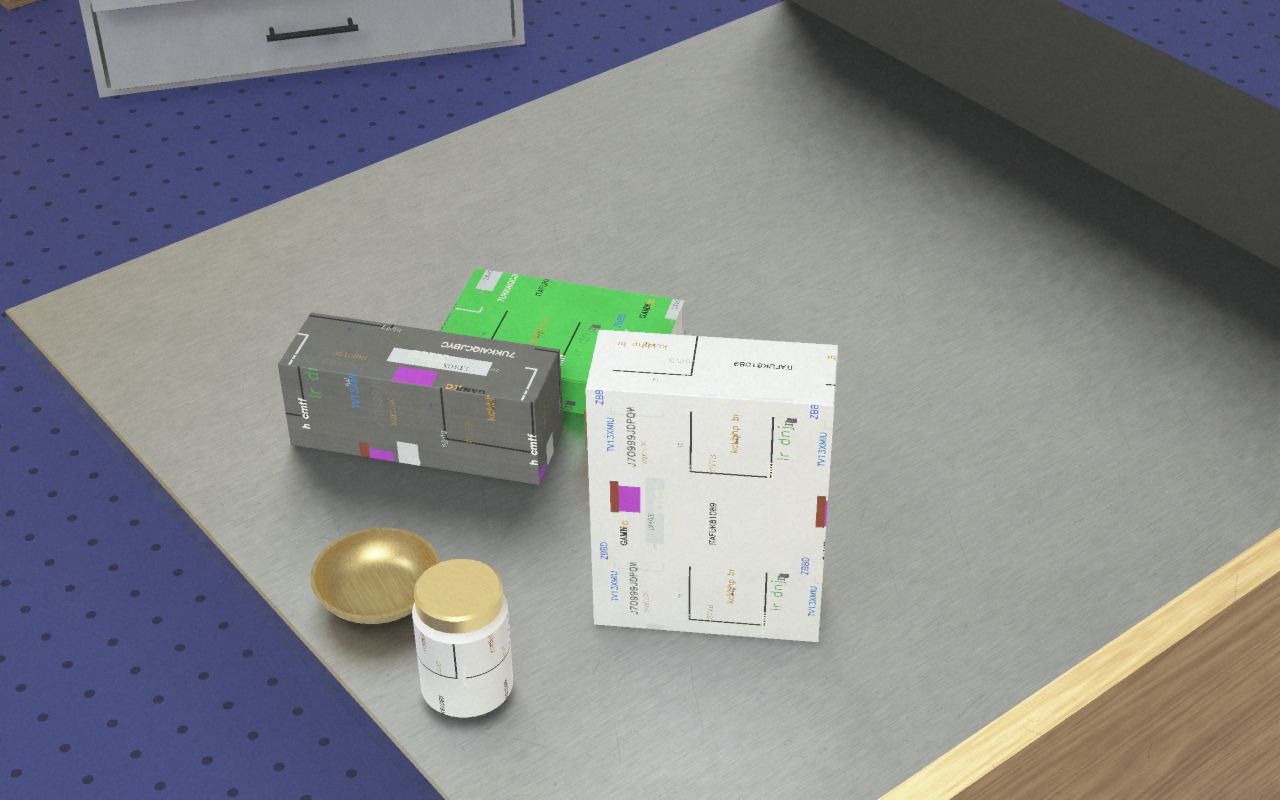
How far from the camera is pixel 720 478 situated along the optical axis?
1265 millimetres

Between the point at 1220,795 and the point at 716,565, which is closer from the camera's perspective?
the point at 1220,795

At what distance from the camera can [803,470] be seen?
4.108ft

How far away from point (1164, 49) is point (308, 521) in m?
2.27

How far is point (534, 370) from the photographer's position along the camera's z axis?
145.8 cm

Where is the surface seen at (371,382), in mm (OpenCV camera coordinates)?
(-201, -13, 1456)

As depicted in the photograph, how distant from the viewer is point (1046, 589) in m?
1.39

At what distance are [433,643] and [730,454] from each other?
8.91 inches

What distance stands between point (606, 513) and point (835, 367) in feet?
0.60

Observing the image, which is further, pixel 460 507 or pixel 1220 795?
pixel 460 507

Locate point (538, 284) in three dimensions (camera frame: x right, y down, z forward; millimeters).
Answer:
(-85, -96, 1627)

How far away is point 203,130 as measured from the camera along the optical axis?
10.242ft

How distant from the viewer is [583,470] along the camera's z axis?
1.49 metres

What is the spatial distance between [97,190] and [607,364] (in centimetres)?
194.2

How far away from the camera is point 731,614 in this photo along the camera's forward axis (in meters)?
1.34

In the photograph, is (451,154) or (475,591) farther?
(451,154)

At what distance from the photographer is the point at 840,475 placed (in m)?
1.49
